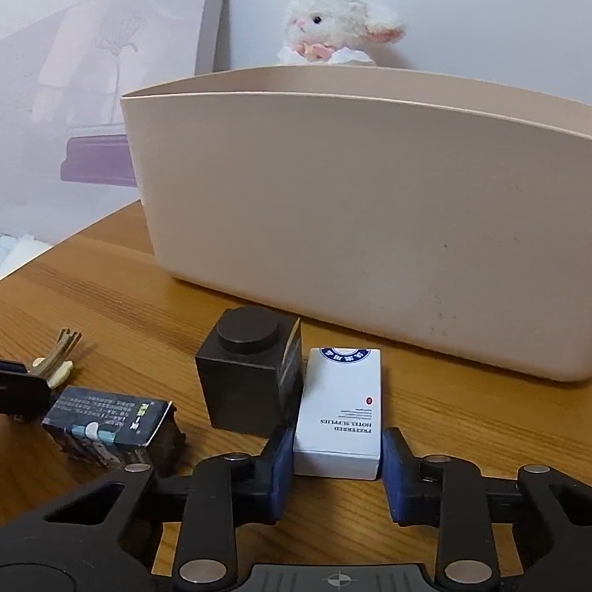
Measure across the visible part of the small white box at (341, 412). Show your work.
Actual size ≈ 2.8 cm
Endpoints: (299, 410), (381, 415)
Apparent size = √((381 − 299)² + (415 − 410)²) = 82 px
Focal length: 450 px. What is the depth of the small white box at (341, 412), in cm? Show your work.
Distance from the camera = focal length × actual size ÷ apparent size = 450 × 2.8 ÷ 82 = 15.4 cm
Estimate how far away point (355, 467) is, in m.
0.146
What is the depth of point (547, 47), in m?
0.441
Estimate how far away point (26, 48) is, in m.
0.685
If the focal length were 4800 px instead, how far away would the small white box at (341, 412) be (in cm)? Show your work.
Distance from the camera = focal length × actual size ÷ apparent size = 4800 × 2.8 ÷ 82 = 163.9 cm
